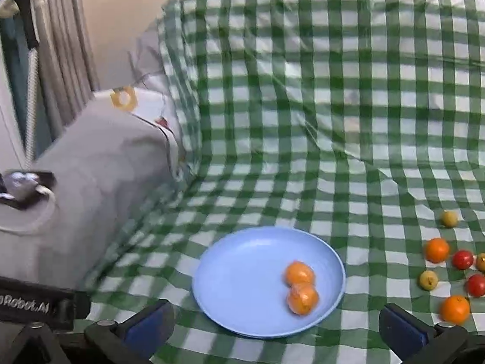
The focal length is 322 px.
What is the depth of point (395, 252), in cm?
45.7
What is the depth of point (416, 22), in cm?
51.1
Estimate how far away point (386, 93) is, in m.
0.59
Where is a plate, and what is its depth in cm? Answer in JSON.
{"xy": [237, 280], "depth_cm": 43.5}
